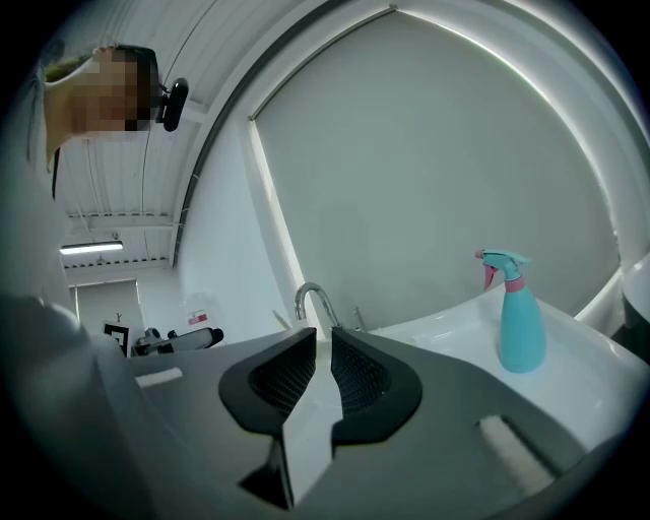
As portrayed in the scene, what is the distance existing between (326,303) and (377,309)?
248 mm

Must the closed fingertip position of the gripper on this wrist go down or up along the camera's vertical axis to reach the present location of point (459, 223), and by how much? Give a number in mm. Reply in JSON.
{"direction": "up", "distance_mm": 156}

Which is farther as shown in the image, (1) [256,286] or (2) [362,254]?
(1) [256,286]

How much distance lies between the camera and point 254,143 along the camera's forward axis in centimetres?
92.9

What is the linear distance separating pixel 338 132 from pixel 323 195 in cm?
32.2

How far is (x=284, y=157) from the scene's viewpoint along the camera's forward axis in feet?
2.616

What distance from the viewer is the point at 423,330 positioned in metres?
0.331

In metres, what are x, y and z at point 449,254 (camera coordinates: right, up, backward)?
(0.405, 0.003, -0.429)

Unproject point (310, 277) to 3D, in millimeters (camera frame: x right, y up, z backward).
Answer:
(-79, -107, -728)

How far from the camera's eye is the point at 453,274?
16.63 inches

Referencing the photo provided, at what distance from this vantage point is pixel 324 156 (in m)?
0.657

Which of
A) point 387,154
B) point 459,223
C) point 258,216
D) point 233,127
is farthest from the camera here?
point 233,127

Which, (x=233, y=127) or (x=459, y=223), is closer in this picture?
(x=459, y=223)

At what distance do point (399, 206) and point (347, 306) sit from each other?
444 millimetres

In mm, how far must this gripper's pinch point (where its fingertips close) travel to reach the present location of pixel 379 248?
499

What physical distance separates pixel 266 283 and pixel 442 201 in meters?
0.781

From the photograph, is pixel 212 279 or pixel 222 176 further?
pixel 212 279

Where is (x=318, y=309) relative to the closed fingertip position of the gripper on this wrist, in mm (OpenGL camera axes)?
(-33, -203, -598)

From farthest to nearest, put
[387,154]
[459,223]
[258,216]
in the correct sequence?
[258,216] > [387,154] > [459,223]

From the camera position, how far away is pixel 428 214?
45.8 cm

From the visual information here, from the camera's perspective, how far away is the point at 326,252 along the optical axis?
2.216 feet

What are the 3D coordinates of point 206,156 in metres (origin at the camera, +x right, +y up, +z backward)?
(-1.312, 1.078, -1.252)

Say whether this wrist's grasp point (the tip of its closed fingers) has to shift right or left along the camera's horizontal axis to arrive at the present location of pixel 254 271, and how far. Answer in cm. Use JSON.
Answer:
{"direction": "left", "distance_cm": 36.0}

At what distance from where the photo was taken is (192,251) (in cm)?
154.8

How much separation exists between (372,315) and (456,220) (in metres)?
0.460

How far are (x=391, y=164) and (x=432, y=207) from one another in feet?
0.734

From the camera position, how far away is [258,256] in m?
0.705
